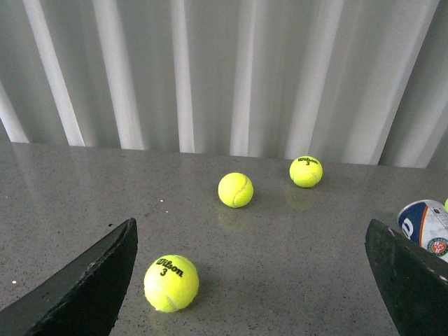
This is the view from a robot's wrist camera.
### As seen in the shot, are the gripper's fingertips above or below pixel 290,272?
Above.

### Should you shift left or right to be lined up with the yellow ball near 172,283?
Left.

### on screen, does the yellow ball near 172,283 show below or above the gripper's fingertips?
Below.

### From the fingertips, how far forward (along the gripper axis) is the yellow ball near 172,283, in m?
Roughly 0.137 metres.

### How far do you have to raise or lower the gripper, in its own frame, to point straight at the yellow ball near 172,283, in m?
0.202 metres down.

